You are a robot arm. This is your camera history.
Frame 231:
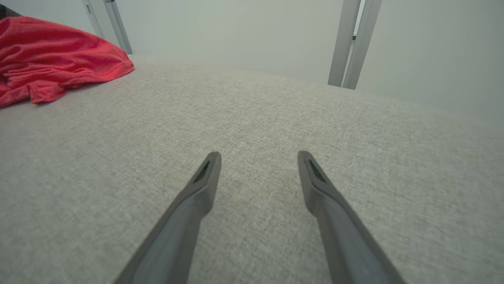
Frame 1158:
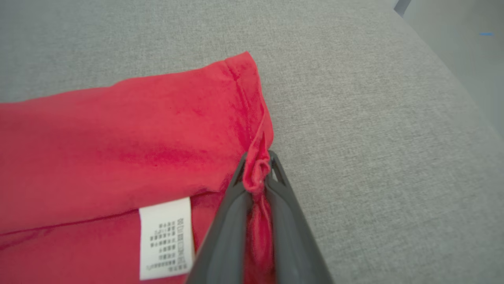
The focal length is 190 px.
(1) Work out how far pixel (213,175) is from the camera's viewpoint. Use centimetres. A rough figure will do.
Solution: It's roughly 11 centimetres from the lens.
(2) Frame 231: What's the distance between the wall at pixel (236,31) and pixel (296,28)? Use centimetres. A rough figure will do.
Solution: Somewhere around 20 centimetres.
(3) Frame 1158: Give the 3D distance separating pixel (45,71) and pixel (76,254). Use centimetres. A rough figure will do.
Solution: Approximately 14 centimetres.
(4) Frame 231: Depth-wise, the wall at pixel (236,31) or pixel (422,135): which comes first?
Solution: Pixel (422,135), by the look of it.
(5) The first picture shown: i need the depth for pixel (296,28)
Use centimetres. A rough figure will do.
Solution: Roughly 52 centimetres from the viewpoint.
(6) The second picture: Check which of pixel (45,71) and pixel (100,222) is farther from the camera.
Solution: Farther: pixel (45,71)
